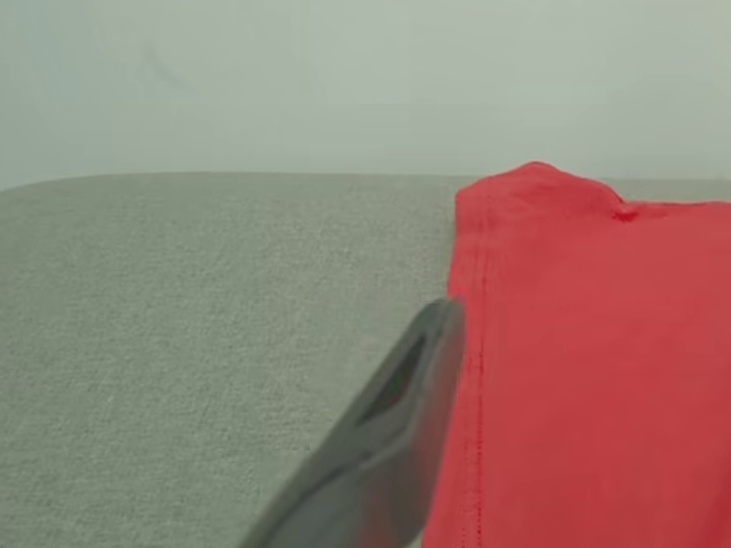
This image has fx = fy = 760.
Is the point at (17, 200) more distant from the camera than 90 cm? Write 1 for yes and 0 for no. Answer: 0
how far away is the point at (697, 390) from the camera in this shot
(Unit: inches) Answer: I'd estimate 10.6 in.
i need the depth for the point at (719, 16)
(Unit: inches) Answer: 21.3 in or so.
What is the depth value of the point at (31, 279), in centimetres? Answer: The point at (31, 279) sits about 41.5 cm away.
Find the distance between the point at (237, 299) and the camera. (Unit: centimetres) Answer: That's 36.7 cm.
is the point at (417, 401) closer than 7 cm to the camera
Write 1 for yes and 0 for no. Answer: 0
